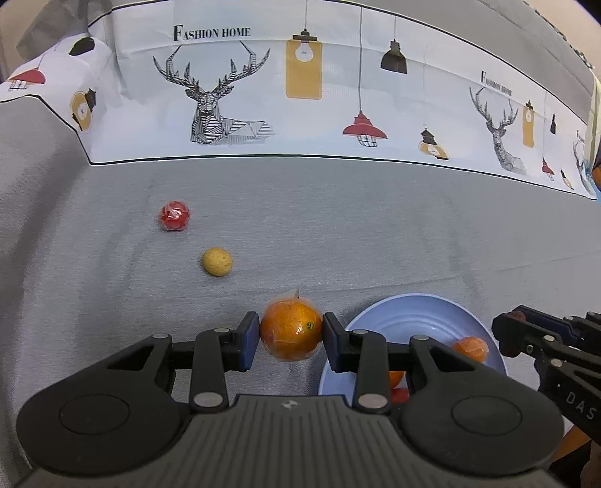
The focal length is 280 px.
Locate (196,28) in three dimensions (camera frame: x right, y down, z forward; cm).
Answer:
(-15.3, -35.7, 32.0)

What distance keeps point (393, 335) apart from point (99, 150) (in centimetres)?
43.8

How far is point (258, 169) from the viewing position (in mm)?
347

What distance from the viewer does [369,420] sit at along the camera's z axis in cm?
5.3

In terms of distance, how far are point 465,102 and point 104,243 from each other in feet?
2.202

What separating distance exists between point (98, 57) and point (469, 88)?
70.6 centimetres

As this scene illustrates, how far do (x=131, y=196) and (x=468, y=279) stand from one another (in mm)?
420

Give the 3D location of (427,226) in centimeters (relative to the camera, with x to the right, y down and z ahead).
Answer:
(17.4, -3.2, 33.1)

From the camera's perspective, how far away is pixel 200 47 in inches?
13.57

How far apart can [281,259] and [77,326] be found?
8.47 inches

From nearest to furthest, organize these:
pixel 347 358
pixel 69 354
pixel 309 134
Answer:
1. pixel 347 358
2. pixel 69 354
3. pixel 309 134

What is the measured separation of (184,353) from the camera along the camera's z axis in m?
0.089

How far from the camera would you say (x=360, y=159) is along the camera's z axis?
39.0cm

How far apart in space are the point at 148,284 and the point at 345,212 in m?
0.230

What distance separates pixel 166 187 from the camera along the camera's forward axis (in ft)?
1.008

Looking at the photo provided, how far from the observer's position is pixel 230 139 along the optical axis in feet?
1.221

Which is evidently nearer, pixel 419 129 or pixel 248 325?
pixel 248 325

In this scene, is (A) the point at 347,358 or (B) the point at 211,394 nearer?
(B) the point at 211,394

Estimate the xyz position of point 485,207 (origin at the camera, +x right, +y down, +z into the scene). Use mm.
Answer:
(316, -72, 376)

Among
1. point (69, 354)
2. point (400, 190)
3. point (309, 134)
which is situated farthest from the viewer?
point (309, 134)

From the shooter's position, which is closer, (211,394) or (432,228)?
(211,394)

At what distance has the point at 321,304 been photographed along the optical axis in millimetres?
255

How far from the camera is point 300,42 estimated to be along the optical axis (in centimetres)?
36.9
